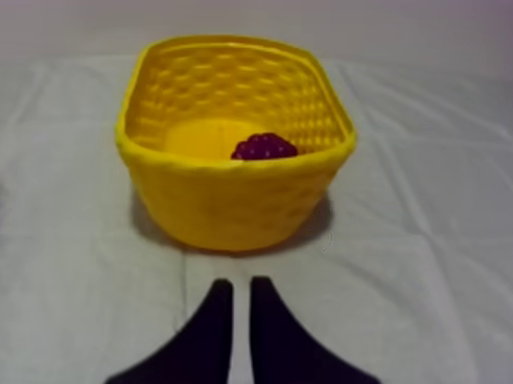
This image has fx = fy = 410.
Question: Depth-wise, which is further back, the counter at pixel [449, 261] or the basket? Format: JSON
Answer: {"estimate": "counter"}

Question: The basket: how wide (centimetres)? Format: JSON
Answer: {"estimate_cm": 16.7}

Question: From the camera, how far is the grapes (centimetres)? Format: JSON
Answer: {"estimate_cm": 36.7}

